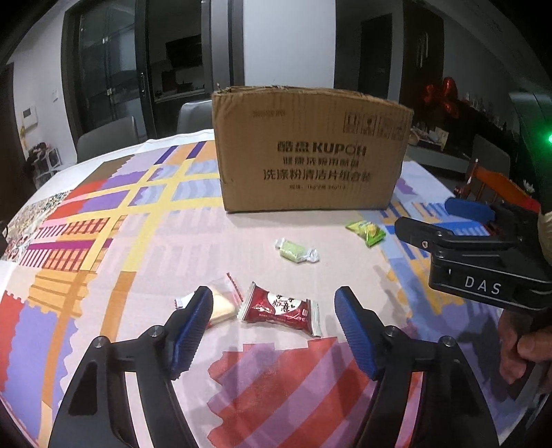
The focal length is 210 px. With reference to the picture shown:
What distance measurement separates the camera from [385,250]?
0.223 meters

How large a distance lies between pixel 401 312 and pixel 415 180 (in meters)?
0.327

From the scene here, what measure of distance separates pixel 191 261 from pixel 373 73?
11.110ft

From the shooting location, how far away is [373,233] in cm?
22.8

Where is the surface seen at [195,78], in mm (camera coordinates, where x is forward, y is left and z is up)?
(2605, 1275, 2563)

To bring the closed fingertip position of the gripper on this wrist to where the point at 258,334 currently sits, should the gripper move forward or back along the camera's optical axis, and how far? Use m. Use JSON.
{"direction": "forward", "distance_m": 0.026}

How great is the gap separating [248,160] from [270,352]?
18.9 cm

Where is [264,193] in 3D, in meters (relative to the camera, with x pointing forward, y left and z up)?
(0.253, 0.011, 0.049)

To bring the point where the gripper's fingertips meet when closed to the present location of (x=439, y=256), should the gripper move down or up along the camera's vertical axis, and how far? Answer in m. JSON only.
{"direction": "up", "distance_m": 0.023}

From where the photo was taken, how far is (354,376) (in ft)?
0.414

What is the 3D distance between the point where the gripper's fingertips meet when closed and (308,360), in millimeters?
68

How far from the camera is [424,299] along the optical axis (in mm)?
170

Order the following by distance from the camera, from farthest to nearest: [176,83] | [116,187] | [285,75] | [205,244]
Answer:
[176,83], [285,75], [116,187], [205,244]

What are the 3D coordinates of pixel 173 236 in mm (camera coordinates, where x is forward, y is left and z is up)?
(243, 124, -3)

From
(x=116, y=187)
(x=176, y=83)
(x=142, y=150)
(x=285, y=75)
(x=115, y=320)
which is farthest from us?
(x=176, y=83)

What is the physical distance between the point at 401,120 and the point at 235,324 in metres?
0.274

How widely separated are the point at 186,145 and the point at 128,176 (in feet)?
0.624

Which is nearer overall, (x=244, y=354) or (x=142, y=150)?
(x=244, y=354)

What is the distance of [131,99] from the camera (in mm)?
2111

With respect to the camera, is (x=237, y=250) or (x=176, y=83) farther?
(x=176, y=83)

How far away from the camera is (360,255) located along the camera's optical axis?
0.717ft

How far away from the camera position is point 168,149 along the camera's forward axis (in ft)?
1.686

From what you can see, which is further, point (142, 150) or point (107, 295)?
point (142, 150)

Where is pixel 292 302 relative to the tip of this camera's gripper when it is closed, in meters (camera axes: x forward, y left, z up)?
(0.028, -0.015, -0.018)

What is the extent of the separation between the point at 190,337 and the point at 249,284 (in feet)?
0.383

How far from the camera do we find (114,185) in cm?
36.8

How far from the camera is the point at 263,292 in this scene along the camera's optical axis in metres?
0.169
